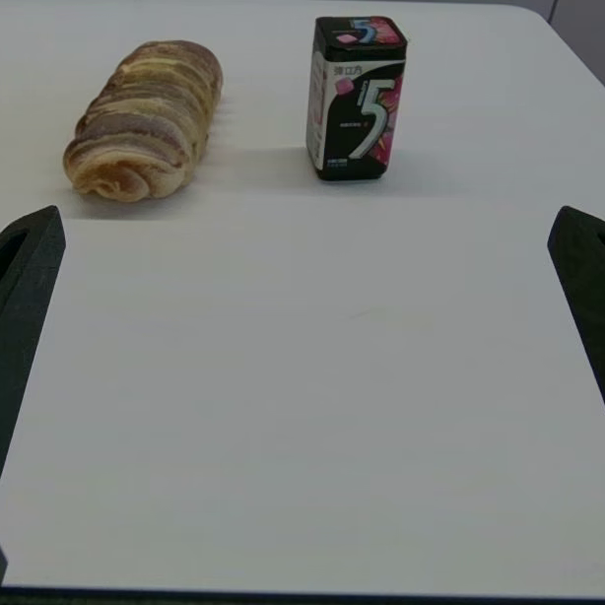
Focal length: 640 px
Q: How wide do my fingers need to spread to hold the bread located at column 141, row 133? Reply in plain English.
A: roughly 6.6 centimeters
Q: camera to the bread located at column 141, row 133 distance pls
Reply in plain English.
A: The depth is 32.0 centimeters.
